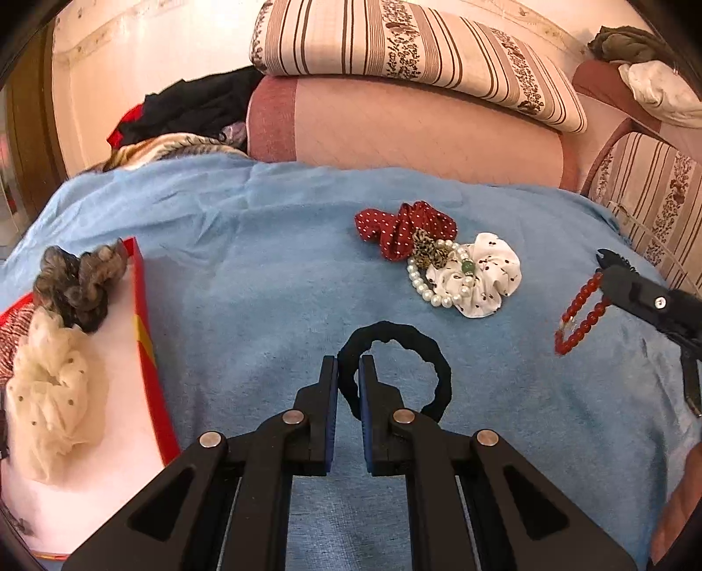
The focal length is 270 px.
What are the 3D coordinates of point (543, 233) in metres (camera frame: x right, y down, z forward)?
(0.302, -0.094, 0.331)

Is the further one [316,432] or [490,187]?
[490,187]

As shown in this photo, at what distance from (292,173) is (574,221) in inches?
21.28

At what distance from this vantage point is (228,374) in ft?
0.506

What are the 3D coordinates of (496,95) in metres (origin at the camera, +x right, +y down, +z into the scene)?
(0.275, -0.372, 0.345)

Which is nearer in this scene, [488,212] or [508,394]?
[508,394]

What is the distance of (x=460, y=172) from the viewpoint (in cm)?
46.7

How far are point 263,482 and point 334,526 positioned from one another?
87 mm

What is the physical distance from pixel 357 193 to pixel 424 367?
0.248m

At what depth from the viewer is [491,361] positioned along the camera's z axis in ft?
0.589

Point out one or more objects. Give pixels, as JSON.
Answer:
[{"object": "black hair tie", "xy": [395, 369]}]

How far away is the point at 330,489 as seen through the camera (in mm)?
114

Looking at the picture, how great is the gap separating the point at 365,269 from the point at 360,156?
31.6cm

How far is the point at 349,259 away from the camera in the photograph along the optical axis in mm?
241

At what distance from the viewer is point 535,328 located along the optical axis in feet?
0.659

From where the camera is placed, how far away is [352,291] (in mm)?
210

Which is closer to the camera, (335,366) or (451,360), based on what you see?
(335,366)

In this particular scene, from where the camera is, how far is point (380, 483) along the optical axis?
0.119m
